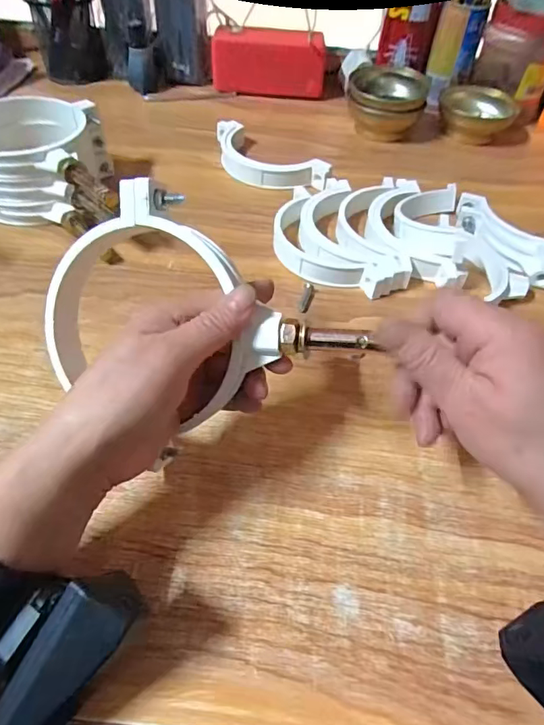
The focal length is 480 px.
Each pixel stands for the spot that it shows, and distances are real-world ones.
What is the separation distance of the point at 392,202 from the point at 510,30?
353 mm

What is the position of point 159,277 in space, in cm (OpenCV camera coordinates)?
(-9.8, -7.5, 41.9)

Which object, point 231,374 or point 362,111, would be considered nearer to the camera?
point 231,374

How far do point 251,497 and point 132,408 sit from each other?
11.3 centimetres

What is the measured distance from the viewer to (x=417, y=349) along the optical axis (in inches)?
8.22

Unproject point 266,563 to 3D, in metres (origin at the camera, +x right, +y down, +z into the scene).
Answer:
(-0.003, 0.109, 0.259)

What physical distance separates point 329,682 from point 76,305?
0.778 ft

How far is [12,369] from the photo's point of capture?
33.9cm

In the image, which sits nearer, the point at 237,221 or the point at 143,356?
the point at 143,356

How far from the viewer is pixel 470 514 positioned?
28.3 cm

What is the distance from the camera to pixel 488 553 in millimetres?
269

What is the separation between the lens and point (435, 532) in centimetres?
27.5

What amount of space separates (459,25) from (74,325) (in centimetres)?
61.5

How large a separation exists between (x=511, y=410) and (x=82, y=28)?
739 millimetres

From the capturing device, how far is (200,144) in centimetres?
58.0

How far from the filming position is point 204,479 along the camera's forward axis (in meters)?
0.29

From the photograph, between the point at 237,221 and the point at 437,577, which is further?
the point at 237,221

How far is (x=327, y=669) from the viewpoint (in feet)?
0.75

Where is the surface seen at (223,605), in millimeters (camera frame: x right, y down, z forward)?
(-25, 124, 245)

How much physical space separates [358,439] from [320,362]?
2.60 inches

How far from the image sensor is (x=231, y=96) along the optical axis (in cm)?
66.5

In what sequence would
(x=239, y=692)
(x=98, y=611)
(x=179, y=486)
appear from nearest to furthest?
(x=98, y=611) < (x=239, y=692) < (x=179, y=486)

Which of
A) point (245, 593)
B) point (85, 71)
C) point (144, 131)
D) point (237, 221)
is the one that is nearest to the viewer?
point (245, 593)
